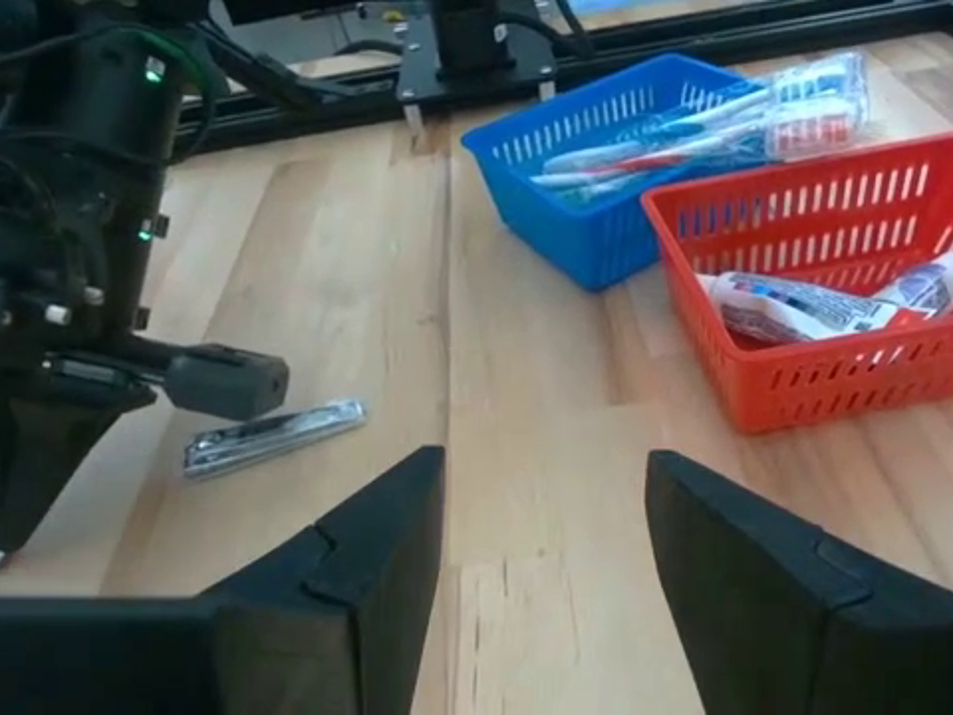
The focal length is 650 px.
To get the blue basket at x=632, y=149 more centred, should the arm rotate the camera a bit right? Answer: Yes.
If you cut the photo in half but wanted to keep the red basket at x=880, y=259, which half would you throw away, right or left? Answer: Left.
